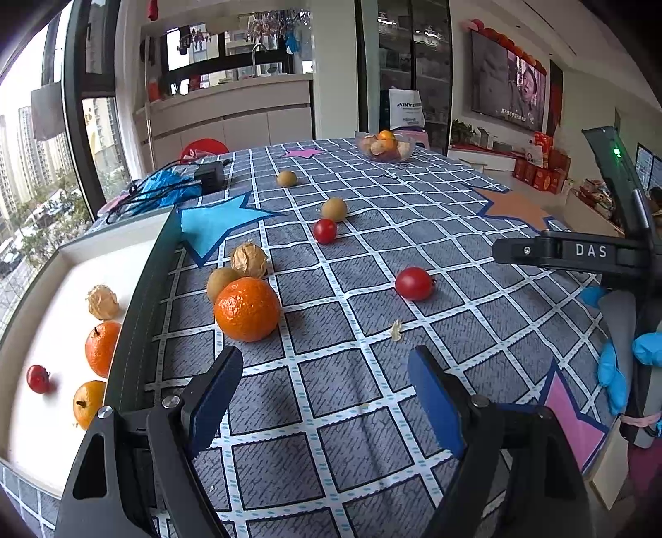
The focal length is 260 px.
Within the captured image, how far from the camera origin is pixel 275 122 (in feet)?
4.45

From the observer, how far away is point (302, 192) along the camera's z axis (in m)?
0.33

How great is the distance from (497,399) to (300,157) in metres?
0.52

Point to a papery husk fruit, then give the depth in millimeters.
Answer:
(249, 260), 178 millimeters

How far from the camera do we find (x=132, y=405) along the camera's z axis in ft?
0.33

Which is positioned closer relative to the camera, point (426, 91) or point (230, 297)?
point (230, 297)

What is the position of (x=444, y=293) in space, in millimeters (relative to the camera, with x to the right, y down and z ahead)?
(88, 8, 171)

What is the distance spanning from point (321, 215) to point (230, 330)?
16.0 centimetres

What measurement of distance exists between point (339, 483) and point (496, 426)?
70 millimetres

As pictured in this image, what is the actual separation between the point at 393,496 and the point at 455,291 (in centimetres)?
14.4

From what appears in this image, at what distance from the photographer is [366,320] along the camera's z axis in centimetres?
15.6

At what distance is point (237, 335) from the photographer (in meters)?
0.13

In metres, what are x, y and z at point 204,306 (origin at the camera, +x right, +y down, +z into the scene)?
(-0.088, 0.017, 0.171)

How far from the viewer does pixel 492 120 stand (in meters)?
2.05

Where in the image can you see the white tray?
(37, 439)

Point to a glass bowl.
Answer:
(385,146)

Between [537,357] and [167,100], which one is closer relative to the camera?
[537,357]

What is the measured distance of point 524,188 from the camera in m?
2.11

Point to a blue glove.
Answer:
(617, 373)

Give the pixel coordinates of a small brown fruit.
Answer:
(219,282)

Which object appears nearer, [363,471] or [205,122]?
[363,471]

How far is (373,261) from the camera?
0.20 m

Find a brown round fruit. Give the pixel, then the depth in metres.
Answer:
(334, 209), 0.243 metres
